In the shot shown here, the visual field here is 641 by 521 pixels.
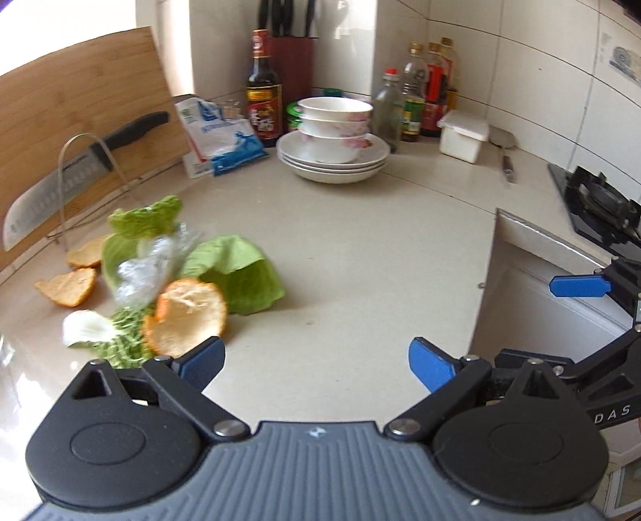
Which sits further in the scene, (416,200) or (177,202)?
(416,200)

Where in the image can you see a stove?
(597, 204)

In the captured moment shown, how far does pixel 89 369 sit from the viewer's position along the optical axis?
0.241 ft

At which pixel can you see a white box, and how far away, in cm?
[463,136], 53.6 cm

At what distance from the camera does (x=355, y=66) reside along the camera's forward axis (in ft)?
1.70

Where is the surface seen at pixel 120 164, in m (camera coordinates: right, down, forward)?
(-0.276, -0.147, 0.334)

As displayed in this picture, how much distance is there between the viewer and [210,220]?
1.225 feet

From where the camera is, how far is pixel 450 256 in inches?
13.18

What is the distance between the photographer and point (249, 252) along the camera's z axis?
0.24 meters

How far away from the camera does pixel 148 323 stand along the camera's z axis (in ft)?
0.70

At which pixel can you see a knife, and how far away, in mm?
(76,168), 278 mm

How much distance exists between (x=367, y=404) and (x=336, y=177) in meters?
0.31

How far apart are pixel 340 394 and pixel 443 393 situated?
0.15 meters

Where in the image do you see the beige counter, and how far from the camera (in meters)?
(361, 257), 0.328 meters

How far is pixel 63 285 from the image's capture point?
25.8 cm

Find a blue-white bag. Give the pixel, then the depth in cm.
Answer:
(220, 136), 45.3 cm

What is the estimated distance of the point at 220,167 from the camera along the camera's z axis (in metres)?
0.46

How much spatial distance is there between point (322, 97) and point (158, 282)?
389 millimetres

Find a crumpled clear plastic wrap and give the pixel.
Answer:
(144,269)

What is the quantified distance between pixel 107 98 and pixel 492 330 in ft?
2.96

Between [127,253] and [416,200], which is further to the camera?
[416,200]

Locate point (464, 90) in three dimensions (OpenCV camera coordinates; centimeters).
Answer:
(47.0, -57.5, 74.8)

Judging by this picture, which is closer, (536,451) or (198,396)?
(536,451)
